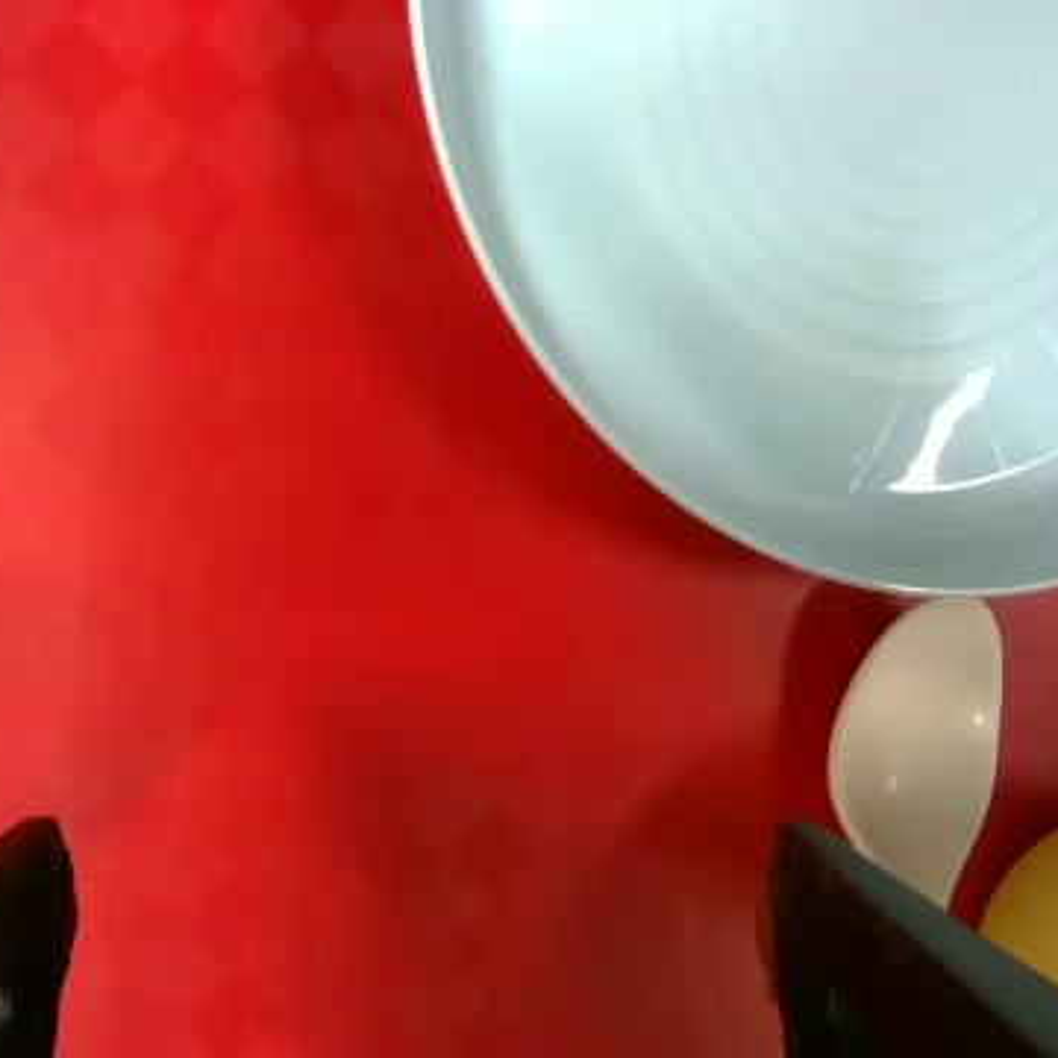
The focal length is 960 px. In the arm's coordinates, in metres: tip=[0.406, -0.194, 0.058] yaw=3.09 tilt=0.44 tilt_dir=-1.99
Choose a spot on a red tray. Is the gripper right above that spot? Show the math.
Red tray: at (104, 518)
Going straight down, the gripper lands at: (355, 716)
Error right in the image ≈ -0.040 m
Error up in the image ≈ 0.033 m
Image right, in the arm's axes = (cos(yaw), sin(yaw)) = (cos(3.09), sin(3.09)) = (-0.999, 0.052)
Image up, in the arm's axes = (-sin(yaw), cos(yaw)) = (-0.052, -0.999)
Move = error right * image right + error up * image up = -0.040 * (-0.999, 0.052) + 0.033 * (-0.052, -0.999) = (0.038, -0.035) m
Goal = tip + move = (0.406, -0.194) + (0.038, -0.035) = (0.444, -0.229) m
Length of the move = sqrt(0.038^2 + (-0.035)^2) = 0.052 m
Lined up (within 0.02 m)? 0.052 >= 0.02, so no
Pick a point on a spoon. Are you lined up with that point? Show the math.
Spoon: at (918, 718)
Going straight down, the gripper lands at: (355, 716)
Error right in the image ≈ 0.097 m
Error up in the image ≈ -0.002 m
Image right, in the arm's axes = (cos(yaw), sin(yaw)) = (cos(3.09), sin(3.09)) = (-0.999, 0.052)
Image up, in the arm's axes = (-sin(yaw), cos(yaw)) = (-0.052, -0.999)
Move = error right * image right + error up * image up = 0.097 * (-0.999, 0.052) + (-0.002) * (-0.052, -0.999) = (-0.097, 0.007) m
Goal = tip + move = (0.406, -0.194) + (-0.097, 0.007) = (0.309, -0.187) m
Length of the move = sqrt((-0.097)^2 + 0.007^2) = 0.097 m
Lined up (within 0.02 m)? 0.097 >= 0.02, so no
